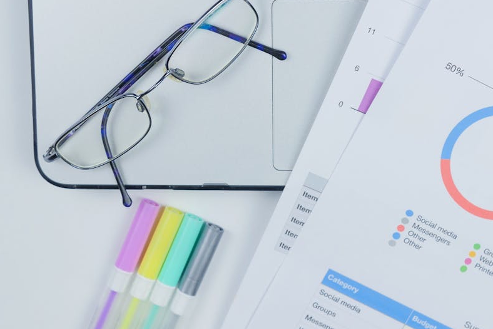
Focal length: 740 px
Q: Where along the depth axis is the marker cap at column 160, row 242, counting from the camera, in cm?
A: Around 33.2 centimeters.
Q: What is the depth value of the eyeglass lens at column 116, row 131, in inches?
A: The depth is 12.8 inches.
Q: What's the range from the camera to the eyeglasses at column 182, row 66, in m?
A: Roughly 0.318 meters.
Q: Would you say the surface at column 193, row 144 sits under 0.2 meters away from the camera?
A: no
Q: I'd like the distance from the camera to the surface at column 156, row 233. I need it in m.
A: Somewhere near 0.332 meters.
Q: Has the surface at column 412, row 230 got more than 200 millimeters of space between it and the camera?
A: yes
